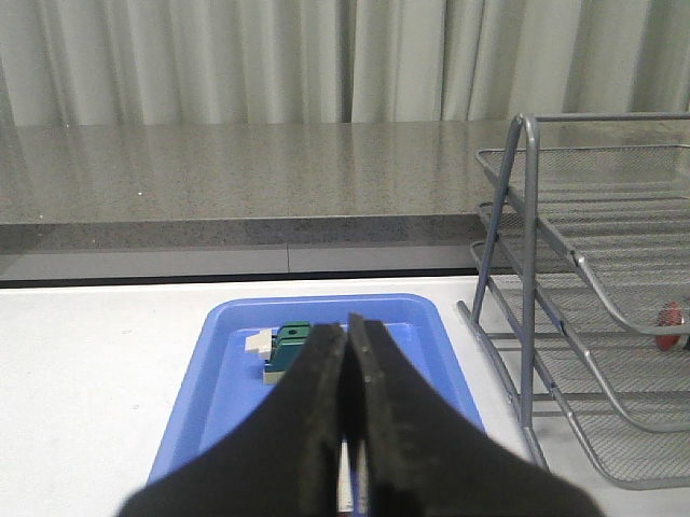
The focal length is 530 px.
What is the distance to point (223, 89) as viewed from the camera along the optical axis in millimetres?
1212

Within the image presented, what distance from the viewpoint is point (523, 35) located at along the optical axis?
48.79 inches

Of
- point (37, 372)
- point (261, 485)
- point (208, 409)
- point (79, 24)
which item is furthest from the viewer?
point (79, 24)

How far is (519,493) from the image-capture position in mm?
60

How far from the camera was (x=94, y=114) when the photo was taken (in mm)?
1220

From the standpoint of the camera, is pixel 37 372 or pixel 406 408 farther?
pixel 37 372

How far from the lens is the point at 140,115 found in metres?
1.24

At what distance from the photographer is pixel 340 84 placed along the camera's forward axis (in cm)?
122.6

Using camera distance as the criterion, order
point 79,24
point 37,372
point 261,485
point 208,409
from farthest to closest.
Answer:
point 79,24
point 37,372
point 208,409
point 261,485

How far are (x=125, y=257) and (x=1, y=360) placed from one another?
0.622 ft

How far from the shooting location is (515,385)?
51.9 cm

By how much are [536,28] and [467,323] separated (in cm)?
87.2

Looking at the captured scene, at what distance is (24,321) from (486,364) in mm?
547

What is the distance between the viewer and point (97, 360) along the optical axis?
1.897 ft

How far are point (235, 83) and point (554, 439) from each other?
40.35 inches

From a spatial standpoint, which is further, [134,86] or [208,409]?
[134,86]

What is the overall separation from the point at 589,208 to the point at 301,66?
0.83 metres

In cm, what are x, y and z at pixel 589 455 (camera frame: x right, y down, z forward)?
(17.4, 15.7, 38.1)

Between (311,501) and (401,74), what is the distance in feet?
3.98

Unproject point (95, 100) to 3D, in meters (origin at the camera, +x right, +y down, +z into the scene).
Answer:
(-0.570, -0.305, 1.212)

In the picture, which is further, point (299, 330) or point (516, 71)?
point (516, 71)

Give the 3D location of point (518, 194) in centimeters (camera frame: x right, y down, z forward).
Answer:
(15.4, -3.6, 47.4)

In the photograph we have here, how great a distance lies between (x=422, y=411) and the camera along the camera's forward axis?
0.08 m
